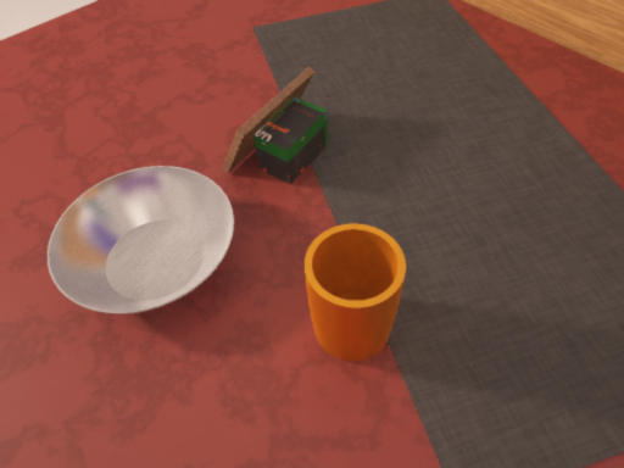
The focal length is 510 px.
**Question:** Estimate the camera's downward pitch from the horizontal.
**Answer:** about 52 deg

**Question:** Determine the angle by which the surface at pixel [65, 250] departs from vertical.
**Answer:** about 37 deg

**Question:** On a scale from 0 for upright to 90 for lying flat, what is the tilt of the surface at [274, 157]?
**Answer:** about 0 deg

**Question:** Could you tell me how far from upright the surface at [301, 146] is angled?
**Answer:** about 1 deg

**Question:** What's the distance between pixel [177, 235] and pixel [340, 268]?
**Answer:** about 16.1 cm

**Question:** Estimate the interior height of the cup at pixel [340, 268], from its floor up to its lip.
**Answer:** about 7.7 cm

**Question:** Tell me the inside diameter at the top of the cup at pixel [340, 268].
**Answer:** about 5.5 cm

